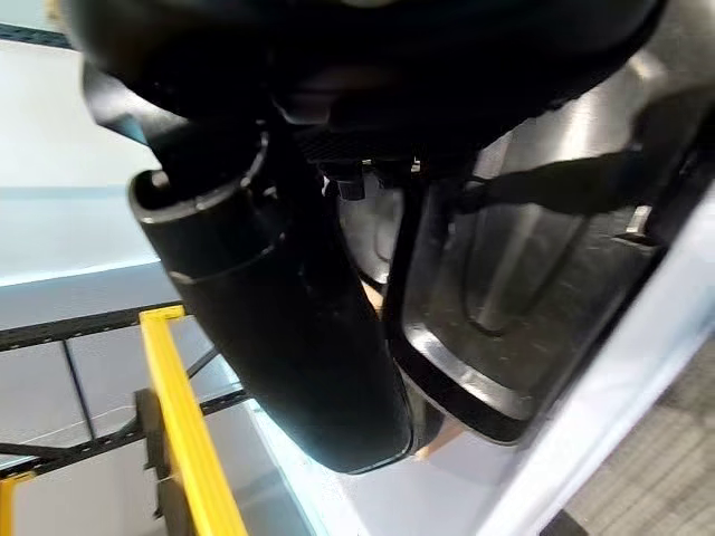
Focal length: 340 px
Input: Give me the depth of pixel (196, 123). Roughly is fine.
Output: 0.05 m
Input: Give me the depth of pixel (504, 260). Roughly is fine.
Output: 0.24 m
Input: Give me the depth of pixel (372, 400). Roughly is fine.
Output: 0.08 m
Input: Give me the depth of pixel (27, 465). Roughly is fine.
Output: 0.89 m
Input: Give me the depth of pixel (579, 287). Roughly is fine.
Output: 0.20 m
